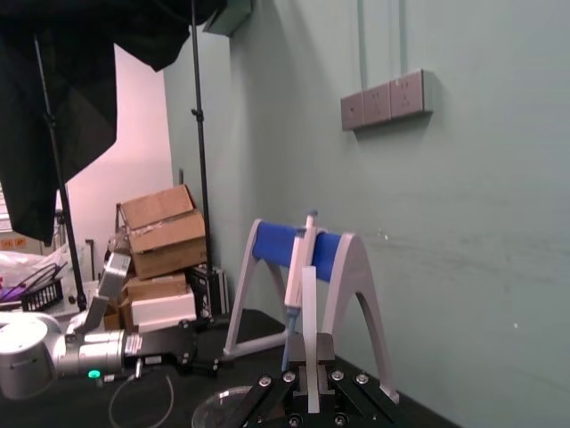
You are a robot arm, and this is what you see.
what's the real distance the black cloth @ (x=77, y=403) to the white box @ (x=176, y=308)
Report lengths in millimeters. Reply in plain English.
Around 1234 mm, point to point.

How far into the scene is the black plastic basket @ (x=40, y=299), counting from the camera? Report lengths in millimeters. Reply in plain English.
Its depth is about 1190 mm.

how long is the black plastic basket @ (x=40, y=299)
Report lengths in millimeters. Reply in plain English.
Best guess, 140 mm.

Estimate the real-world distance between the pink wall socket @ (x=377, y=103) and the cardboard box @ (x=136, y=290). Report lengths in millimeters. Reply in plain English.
approx 1484 mm

